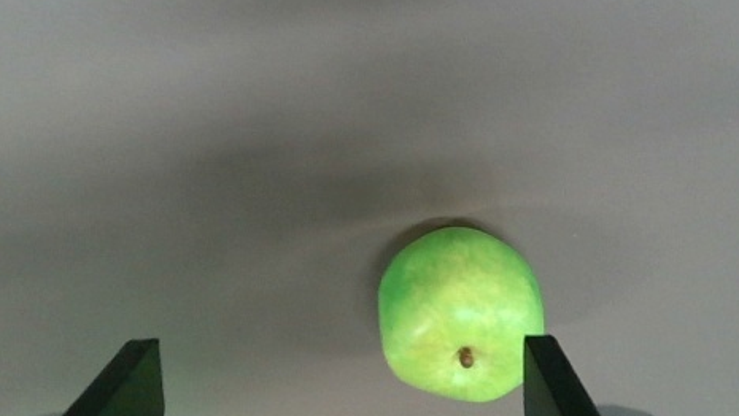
Is the gripper lined up with the green apple to within 2.2 cm? Answer in JSON.
=> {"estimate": false}
In gripper-forward terms, how far away is the green apple from the tips? Measure in cm. Answer in JSON.
=> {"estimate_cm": 10.4}
